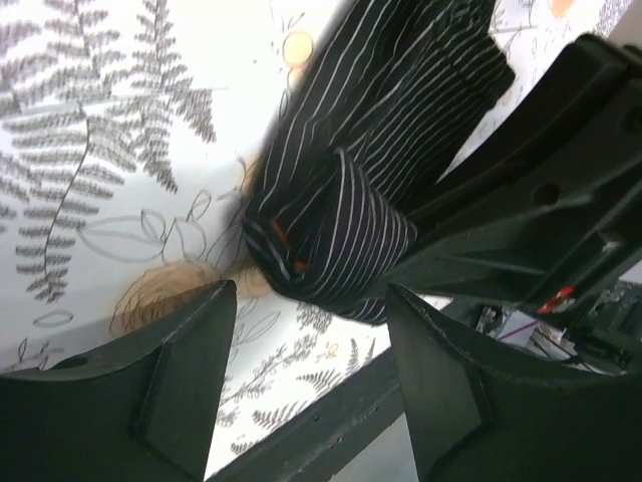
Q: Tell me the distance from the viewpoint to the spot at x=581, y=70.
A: That's 13.9 cm.
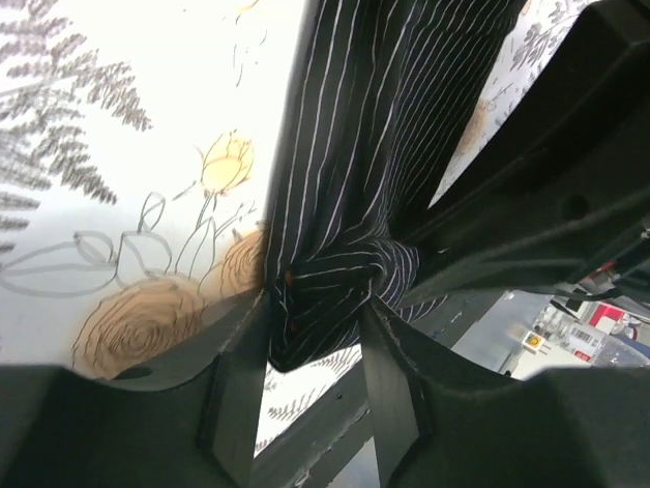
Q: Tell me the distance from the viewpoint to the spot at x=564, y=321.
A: That's 77.1 cm.
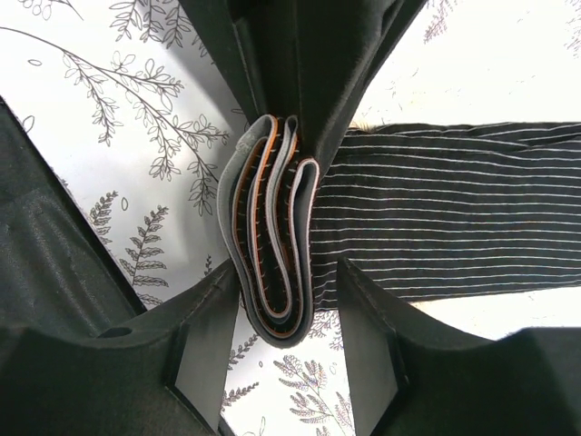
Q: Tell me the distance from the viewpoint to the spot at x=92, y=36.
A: That's 13.0 cm.
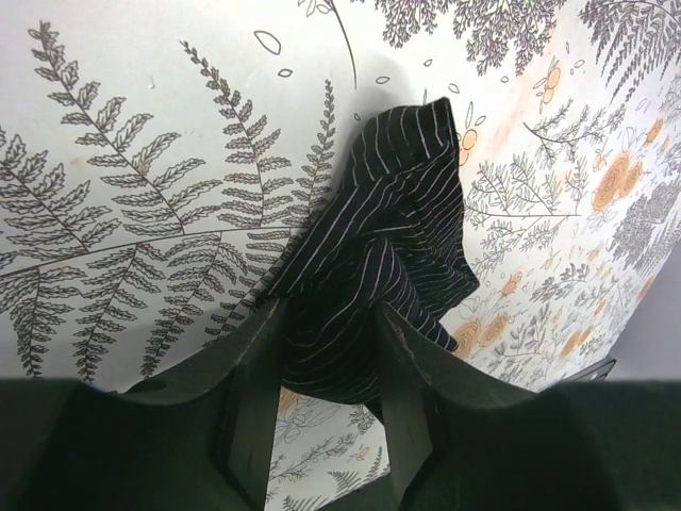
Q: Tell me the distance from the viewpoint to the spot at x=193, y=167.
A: That's 11.2 cm.
